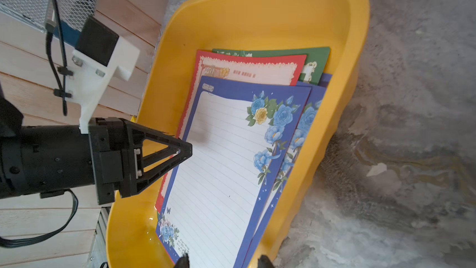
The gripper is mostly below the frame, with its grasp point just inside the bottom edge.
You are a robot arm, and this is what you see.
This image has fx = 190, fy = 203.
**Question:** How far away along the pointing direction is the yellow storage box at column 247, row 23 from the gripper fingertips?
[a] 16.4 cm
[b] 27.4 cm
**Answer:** [a]

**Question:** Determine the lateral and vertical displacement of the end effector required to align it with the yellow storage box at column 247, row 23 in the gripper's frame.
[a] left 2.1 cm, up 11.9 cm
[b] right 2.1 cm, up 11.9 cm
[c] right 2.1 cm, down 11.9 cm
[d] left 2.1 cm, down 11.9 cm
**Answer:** [b]

